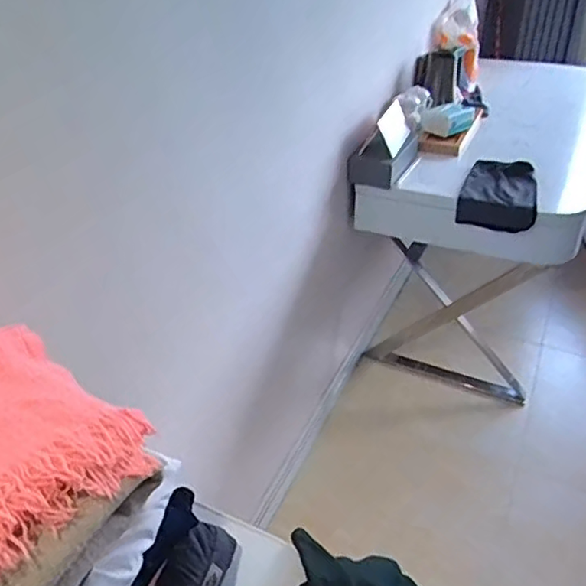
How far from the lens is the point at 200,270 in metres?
1.868

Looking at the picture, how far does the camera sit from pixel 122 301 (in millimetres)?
1865

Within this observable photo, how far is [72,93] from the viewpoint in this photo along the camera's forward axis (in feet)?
5.718

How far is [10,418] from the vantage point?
478 mm

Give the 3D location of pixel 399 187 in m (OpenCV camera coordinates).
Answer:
(0.280, -0.276, 1.475)

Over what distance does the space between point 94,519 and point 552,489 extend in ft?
4.687

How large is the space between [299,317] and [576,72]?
1.542m

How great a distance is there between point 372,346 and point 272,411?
417 mm

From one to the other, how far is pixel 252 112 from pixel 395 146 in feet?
1.382

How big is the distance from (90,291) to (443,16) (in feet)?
5.031

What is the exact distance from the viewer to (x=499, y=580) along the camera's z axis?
1.357 metres

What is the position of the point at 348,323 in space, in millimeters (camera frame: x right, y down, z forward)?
(190, 103, 1918)

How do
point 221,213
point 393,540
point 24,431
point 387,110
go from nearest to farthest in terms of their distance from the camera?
point 24,431 → point 393,540 → point 387,110 → point 221,213

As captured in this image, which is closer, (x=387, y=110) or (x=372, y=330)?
(x=387, y=110)

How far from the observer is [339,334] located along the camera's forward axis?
6.300 feet

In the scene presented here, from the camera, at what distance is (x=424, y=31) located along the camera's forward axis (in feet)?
6.096

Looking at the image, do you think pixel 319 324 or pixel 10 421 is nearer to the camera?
pixel 10 421

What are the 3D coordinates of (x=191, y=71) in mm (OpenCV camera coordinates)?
(-289, -630, 1598)

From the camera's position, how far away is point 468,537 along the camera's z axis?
142.9cm

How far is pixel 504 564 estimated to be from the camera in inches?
54.80

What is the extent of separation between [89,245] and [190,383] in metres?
0.558

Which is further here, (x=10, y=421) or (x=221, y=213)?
(x=221, y=213)

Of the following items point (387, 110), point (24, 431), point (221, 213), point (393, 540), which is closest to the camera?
point (24, 431)
